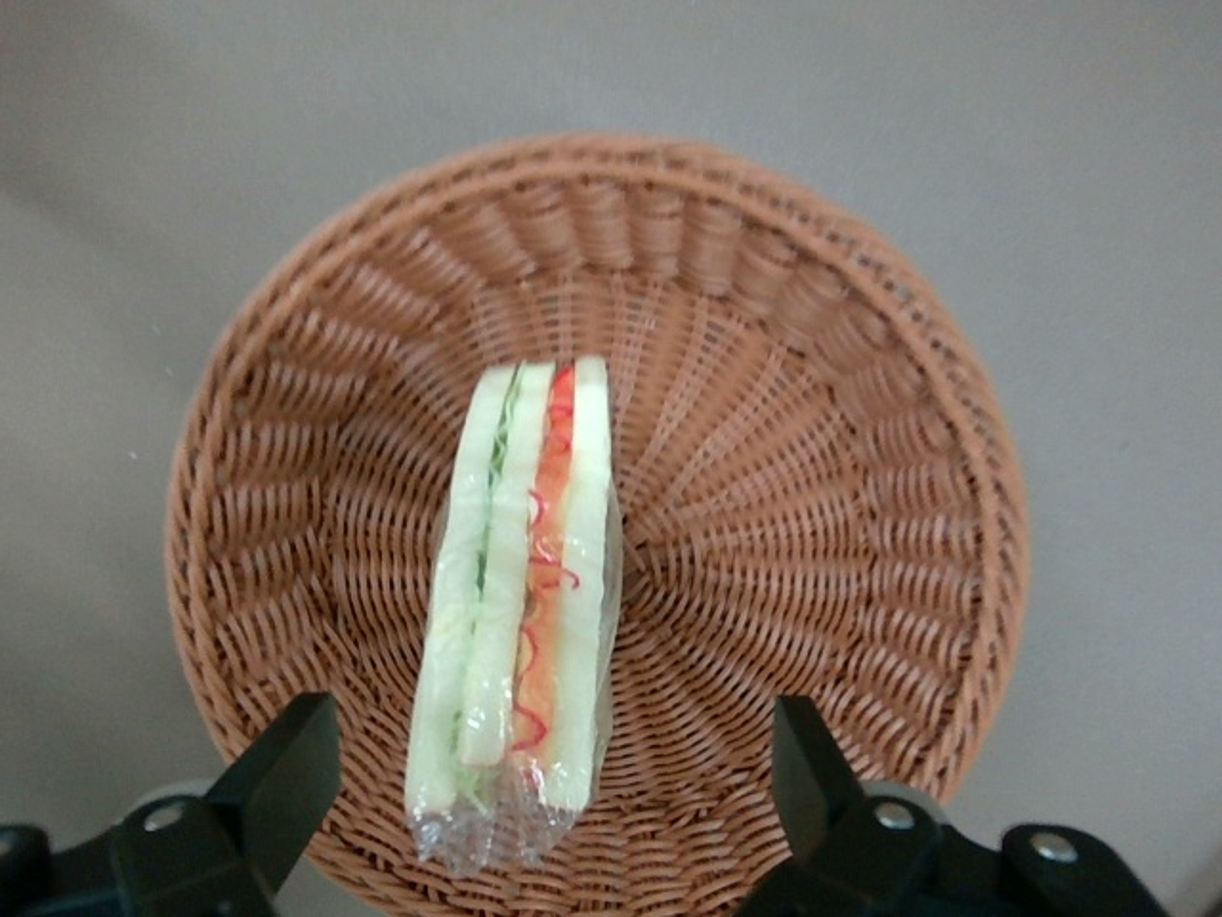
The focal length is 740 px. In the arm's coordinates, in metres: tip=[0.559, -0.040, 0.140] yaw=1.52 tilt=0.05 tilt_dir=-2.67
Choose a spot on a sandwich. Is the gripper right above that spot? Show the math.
Sandwich: pixel (520, 595)
Going straight down, the gripper lands at: (573, 649)
Offset right in the image ≈ -0.015 m
Offset up in the image ≈ 0.012 m
Image right, in the arm's axes = (cos(yaw), sin(yaw)) = (cos(1.52), sin(1.52)) = (0.051, 0.999)
Image up, in the arm's axes = (-sin(yaw), cos(yaw)) = (-0.999, 0.051)
Move = offset right × image right + offset up × image up = -0.015 × (0.051, 0.999) + 0.012 × (-0.999, 0.051) = (-0.013, -0.014) m
Target = tip + move = (0.559, -0.040) + (-0.013, -0.014) = (0.546, -0.054) m
Distance to move = √((-0.013)² + (-0.014)²) = 0.019 m
Lined up (within 0.02 m)? 0.019 < 0.02, so yes
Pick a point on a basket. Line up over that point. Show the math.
Basket: pixel (839, 383)
Going straight down, the gripper lands at: (573, 649)
Offset right in the image ≈ 0.094 m
Offset up in the image ≈ 0.068 m
Image right, in the arm's axes = (cos(yaw), sin(yaw)) = (cos(1.52), sin(1.52)) = (0.051, 0.999)
Image up, in the arm's axes = (-sin(yaw), cos(yaw)) = (-0.999, 0.051)
Move = offset right × image right + offset up × image up = 0.094 × (0.051, 0.999) + 0.068 × (-0.999, 0.051) = (-0.063, 0.097) m
Target = tip + move = (0.559, -0.040) + (-0.063, 0.097) = (0.496, 0.057) m
Distance to move = √((-0.063)² + 0.097²) = 0.116 m
Lined up before moving (within 0.02 m)? 0.116 ≥ 0.02, so no
